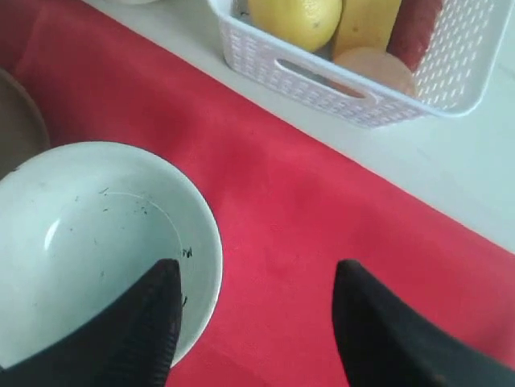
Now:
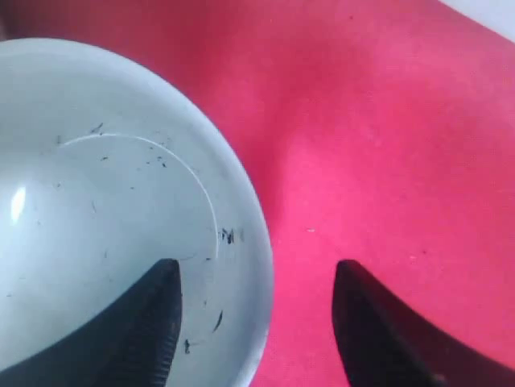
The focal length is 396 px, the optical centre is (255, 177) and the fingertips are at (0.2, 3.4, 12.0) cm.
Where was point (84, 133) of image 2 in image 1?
[94, 194]
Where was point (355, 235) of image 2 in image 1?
[260, 250]
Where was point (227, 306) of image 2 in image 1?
[188, 295]
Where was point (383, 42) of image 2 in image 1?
[270, 144]
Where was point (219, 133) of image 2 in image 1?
[194, 186]
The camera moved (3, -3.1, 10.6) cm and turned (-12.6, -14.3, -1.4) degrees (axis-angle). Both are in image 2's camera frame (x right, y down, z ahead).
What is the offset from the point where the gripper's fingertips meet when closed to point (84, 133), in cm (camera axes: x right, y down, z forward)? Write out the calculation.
In image 1: (94, 194)
Lens distortion: small
Corrected for the turn = (94, 194) rotated by (12.6, 14.3, 1.4) degrees = (200, 105)
Shift in x = 200 - 84 = 116 px
Pixels from centre = 200 - 255 = -55 px
Depth = (focal length * move right - pixels from centre * move ahead) / shift = (396 * 3 - (-55) * 10.6) / 116 = (1188 - (-583)) / 116 = 1771 / 116 = 15.3 cm
Right of the camera = (x - centre x) * depth / focal length = (84 - 255) * 15.3 / 396 = -6.6 cm
Down from the camera = (y - centre y) * depth / focal length = (133 - 177) * 15.3 / 396 = -1.7 cm
Offset = (right, down, depth) - fingertips = (-6.6, -1.7, 15.3) - (0.2, 3.4, 12.0) = (-6.8, -5.1, 3.3) cm
Between the fingers? no
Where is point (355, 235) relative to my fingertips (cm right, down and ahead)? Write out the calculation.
In image 1: (260, 250)
Lens distortion: small
Corrected for the turn = (260, 250) rotated by (12.6, 14.3, 1.4) degrees = (360, 164)
Shift in y = 164 - 235 = -71 px
Pixels from centre = 164 - 177 = -13 px
Depth = (focal length * move down - pixels from centre * move ahead) / shift = (396 * (-3.1) - (-13) * 10.6) / (-71) = (-1227.6 - (-137.8)) / (-71) = -1089.8 / (-71) = 15.3 cm
Right of the camera = (x - centre x) * depth / focal length = (355 - 255) * 15.3 / 396 = 3.9 cm
Down from the camera = (y - centre y) * depth / focal length = (235 - 177) * 15.3 / 396 = 2.2 cm
Offset = (right, down, depth) - fingertips = (3.9, 2.2, 15.3) - (0.2, 3.4, 12.0) = (3.7, -1.2, 3.3) cm
Between the fingers? no
